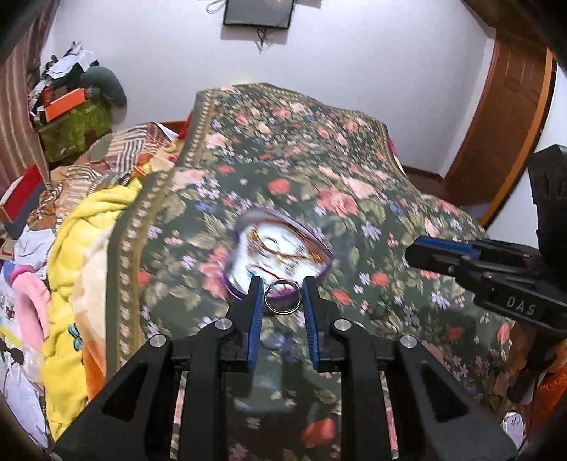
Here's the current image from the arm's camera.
Estimate the distance between the camera and the surface at column 240, row 354. Roughly is fine.
roughly 0.07 metres
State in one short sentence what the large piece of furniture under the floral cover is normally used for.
It is normally used for sleeping or resting on.
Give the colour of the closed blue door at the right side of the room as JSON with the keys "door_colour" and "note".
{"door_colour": "brown", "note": "The door at the right is brown, not blue."}
depth from camera for the point at column 245, row 254
Roughly is fine.
roughly 0.19 metres
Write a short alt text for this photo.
Gripper above a bowl of jewellery on a floral bedspread
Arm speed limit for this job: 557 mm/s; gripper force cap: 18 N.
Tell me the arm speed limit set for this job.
557 mm/s
Give an estimate of the distance between the point at column 245, row 254 and the surface at column 152, row 322. Roughly is fine.
roughly 0.11 metres
